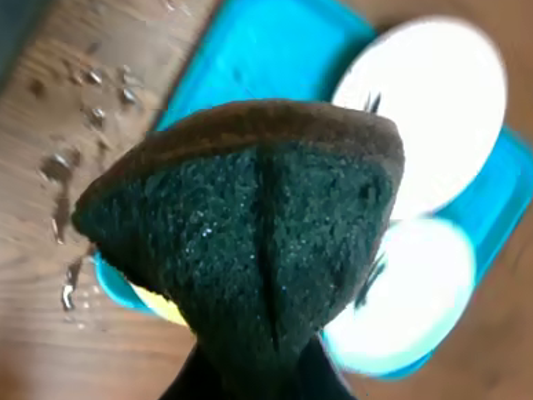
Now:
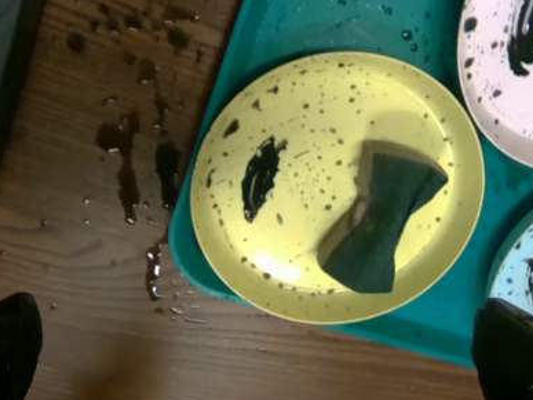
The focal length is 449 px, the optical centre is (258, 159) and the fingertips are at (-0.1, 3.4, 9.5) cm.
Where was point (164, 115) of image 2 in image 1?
[103, 154]
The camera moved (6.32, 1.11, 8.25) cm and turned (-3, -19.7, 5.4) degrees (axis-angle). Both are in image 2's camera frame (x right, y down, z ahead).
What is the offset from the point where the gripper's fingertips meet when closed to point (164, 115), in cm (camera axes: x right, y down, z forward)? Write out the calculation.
Same point in image 1: (103, 154)
Lens distortion: small
Without the rotation = (103, 154) rotated by (3, 19.7, -5.4) degrees = (262, 138)
Shift in x = 262 - 164 = 98 px
Pixels from centre = 262 - 258 = 4 px
Depth = (focal length * move right - pixels from centre * move ahead) / shift = (449 * 6.32 - 4 * 8.25) / 98 = (2837.68 - 33) / 98 = 2804.68 / 98 = 28.6 cm
Right of the camera = (x - centre x) * depth / focal length = (164 - 258) * 28.6 / 449 = -6.0 cm
Down from the camera = (y - centre y) * depth / focal length = (115 - 159) * 28.6 / 449 = -2.8 cm
Offset = (right, down, depth) - fingertips = (-6.0, -2.8, 28.6) - (-0.1, 3.4, 9.5) = (-5.9, -6.2, 19.1) cm
Is that point where the fingertips would close? no
